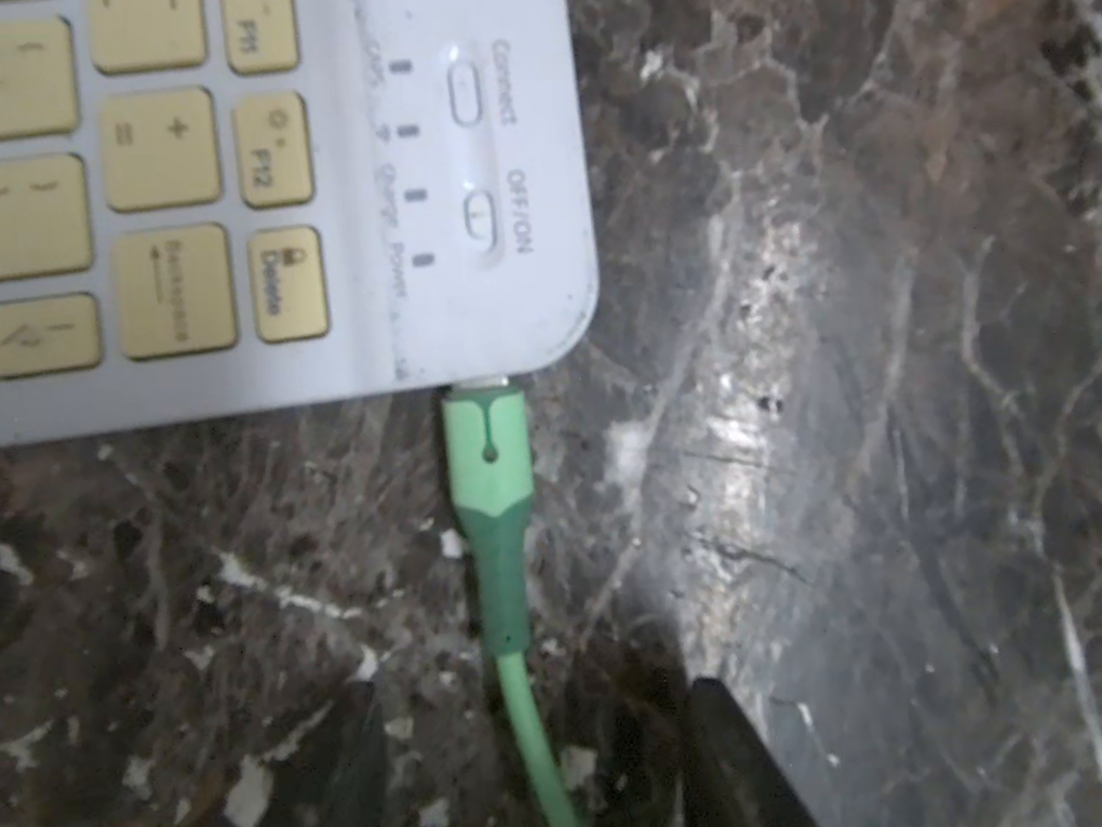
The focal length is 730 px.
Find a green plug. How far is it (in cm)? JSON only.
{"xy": [483, 414], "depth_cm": 9.5}
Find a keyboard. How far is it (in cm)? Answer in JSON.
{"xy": [36, 45], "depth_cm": 9.4}
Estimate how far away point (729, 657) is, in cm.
10.2
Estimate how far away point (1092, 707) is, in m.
0.106
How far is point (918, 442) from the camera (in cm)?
10.6
